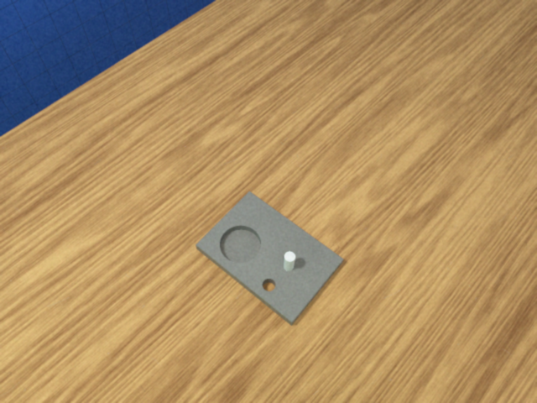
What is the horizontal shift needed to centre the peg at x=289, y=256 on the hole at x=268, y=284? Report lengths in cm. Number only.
2
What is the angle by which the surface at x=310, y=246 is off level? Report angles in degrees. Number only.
0
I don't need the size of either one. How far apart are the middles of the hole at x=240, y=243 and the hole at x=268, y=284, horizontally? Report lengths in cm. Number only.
4
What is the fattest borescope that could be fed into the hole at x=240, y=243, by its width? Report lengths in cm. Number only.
4
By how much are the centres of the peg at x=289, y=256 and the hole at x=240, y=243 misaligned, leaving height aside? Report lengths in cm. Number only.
5
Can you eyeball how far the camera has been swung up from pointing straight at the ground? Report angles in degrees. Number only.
31
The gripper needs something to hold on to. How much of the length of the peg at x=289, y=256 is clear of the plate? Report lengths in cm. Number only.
2
